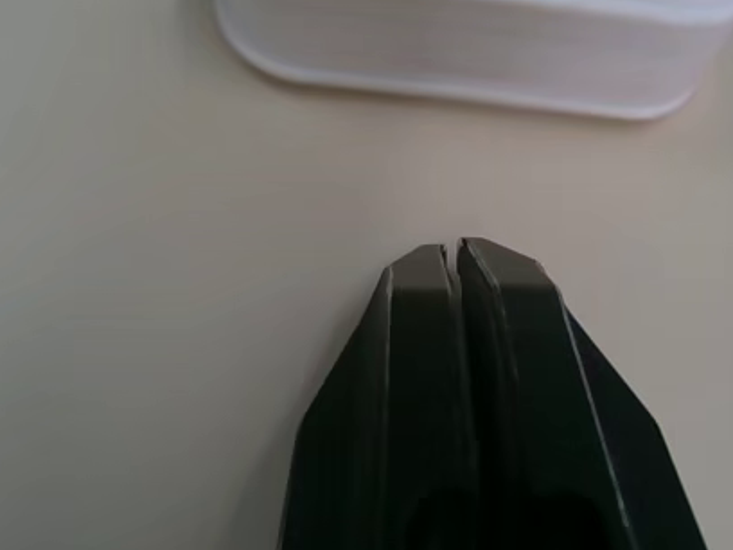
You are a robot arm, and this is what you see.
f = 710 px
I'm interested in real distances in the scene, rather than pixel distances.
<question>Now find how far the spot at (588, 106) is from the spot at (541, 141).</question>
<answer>Approximately 0.4 inches</answer>
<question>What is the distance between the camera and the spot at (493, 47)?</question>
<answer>Approximately 3.9 inches</answer>
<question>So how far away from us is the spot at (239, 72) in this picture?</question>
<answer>Approximately 4.4 inches</answer>
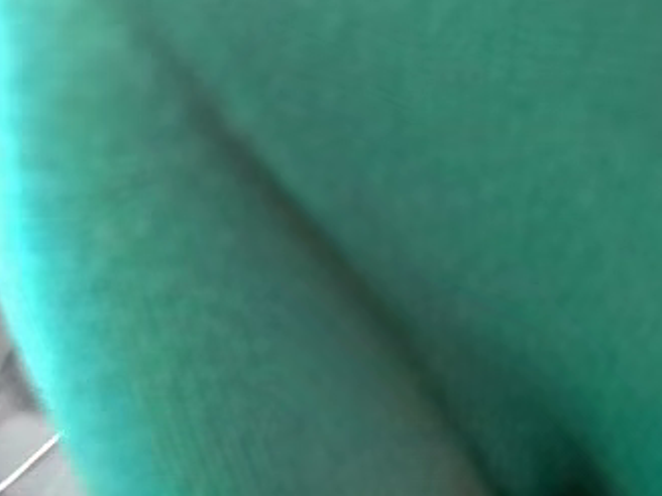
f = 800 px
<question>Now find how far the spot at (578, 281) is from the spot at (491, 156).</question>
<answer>Approximately 0.4 inches</answer>
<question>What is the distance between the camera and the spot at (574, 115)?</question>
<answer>Approximately 2.1 inches</answer>
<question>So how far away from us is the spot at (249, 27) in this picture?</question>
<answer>Approximately 2.1 inches</answer>
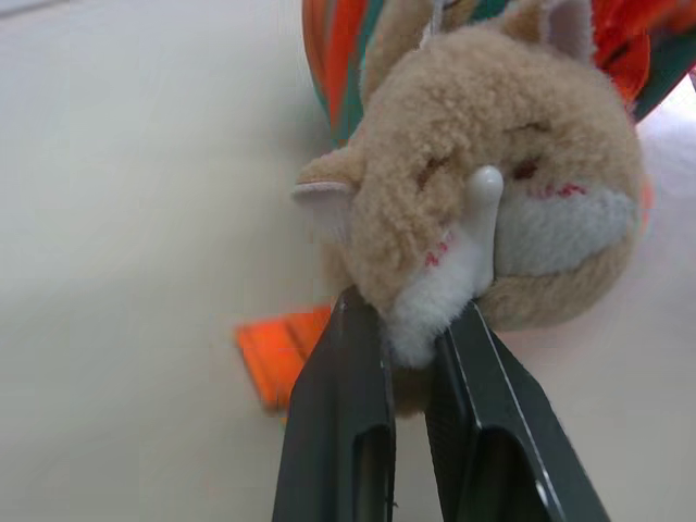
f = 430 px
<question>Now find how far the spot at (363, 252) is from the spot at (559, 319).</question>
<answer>Approximately 1.7 inches</answer>
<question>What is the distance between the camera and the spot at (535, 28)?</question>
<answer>Approximately 3.0 inches</answer>
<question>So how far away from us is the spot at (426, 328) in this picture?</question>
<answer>Approximately 2.8 inches</answer>
